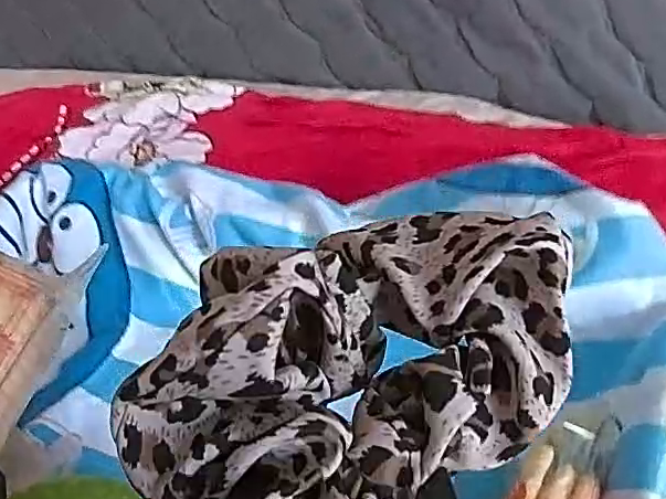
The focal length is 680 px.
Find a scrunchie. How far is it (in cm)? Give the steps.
Pixel: (281, 338)
Edge pixels: (201, 307), (462, 468)
Size in the image = sqrt((462 - 201)^2 + (468 - 307)^2) = 307 px
True size ≈ 5.3 cm
Distance = focal length * true size / size in the image = 680 * 5.3 / 307 = 11.7 cm
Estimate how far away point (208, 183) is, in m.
0.293
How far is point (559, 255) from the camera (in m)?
0.121
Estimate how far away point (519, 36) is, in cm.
41.8
